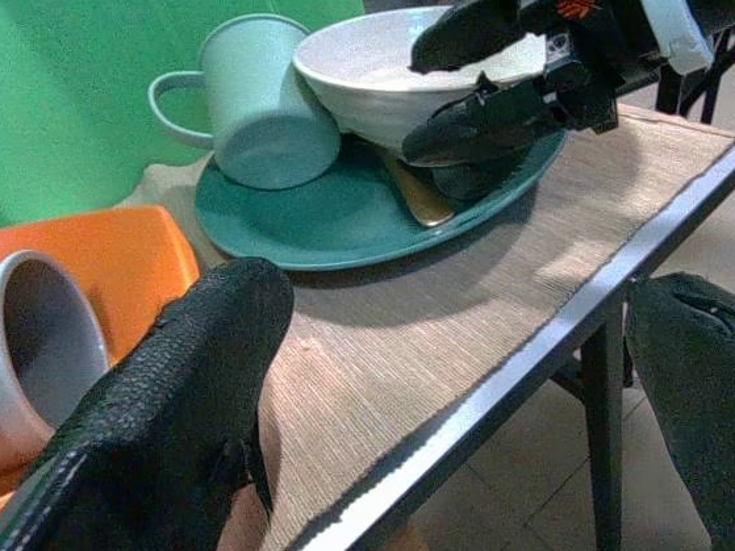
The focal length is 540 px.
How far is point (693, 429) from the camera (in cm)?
7.8
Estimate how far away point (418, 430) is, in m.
0.20
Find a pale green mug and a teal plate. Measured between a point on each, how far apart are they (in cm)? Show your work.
Pale green mug: at (272, 141), depth ≈ 29.4 cm
Teal plate: at (346, 220), depth ≈ 29.5 cm
Gap across the image ≈ 6.0 cm
Depth gap = 29.5 − 29.4 = 0.1 cm
Total distance = √(gap across the image² + depth gap²) = √(6.0² + 0.1²) = 6.0 cm
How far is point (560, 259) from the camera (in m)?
0.25
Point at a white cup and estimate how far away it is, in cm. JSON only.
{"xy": [45, 345], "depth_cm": 21.4}
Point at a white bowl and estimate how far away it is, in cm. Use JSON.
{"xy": [351, 62], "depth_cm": 31.9}
